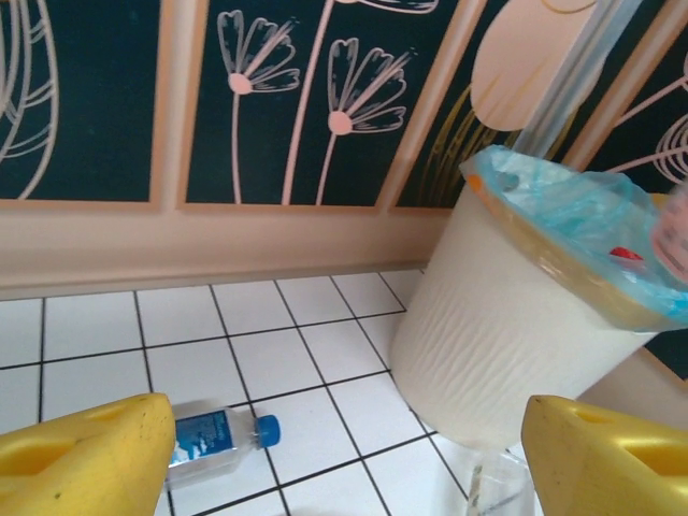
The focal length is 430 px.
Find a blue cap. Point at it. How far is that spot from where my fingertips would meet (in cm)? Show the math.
Where the fingertips would meet: pixel (348, 415), depth ≈ 9.4 cm
Blue cap: pixel (269, 430), depth ≈ 42.4 cm
Ahead = object depth - fingertip depth = 42.4 - 9.4 = 33.0 cm
Right of the fingertips ≈ -7.4 cm
Down from the fingertips ≈ 13.6 cm
Straight-line distance = √(ahead² + right² + down²) = √(33.0² + (-7.4)² + 13.6²) = 36.5 cm
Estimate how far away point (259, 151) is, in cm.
55.7
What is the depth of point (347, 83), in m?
0.549
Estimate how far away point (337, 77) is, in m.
0.538
